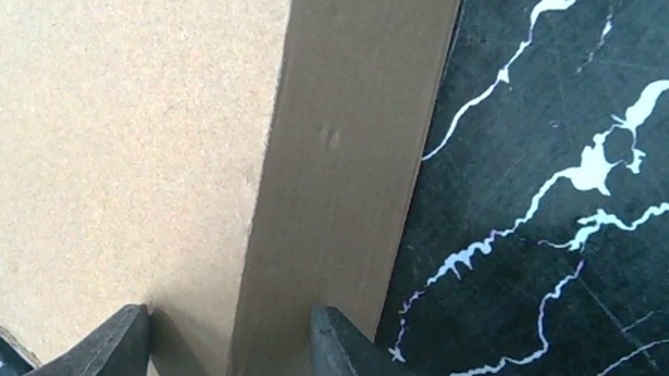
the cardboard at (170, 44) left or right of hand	left
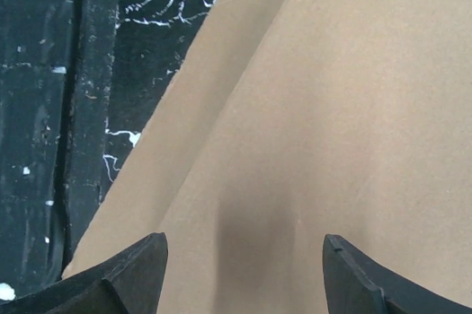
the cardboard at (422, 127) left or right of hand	right
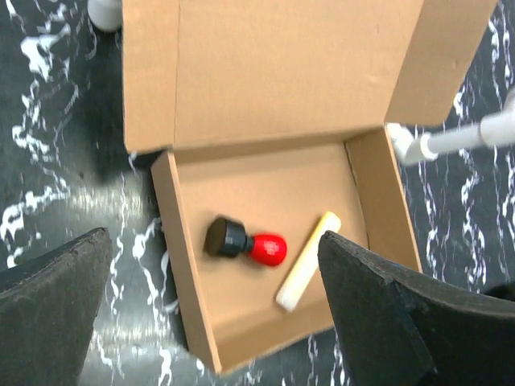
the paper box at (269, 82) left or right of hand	right
